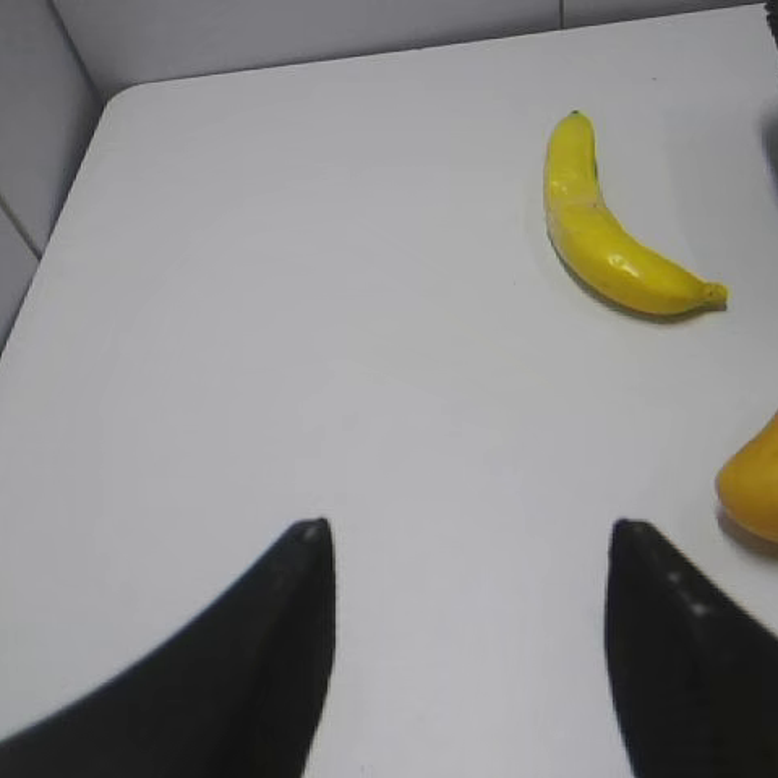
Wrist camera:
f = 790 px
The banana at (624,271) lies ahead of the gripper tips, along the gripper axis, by 32.7 cm.
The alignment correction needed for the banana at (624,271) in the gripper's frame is 9.0 cm right and 3.4 cm down.
